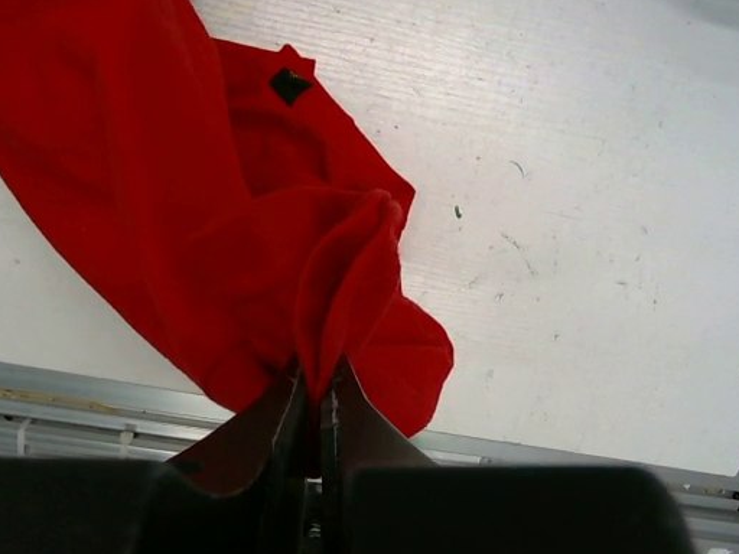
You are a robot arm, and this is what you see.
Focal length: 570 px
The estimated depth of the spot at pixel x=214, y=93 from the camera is 22.5 cm.
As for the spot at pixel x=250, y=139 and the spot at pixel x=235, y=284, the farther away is the spot at pixel x=250, y=139.
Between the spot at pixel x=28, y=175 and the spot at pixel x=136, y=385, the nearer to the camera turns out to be the spot at pixel x=28, y=175.
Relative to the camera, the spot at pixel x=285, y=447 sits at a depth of 8.5 cm.
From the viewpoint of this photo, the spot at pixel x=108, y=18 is 20.2 cm away.
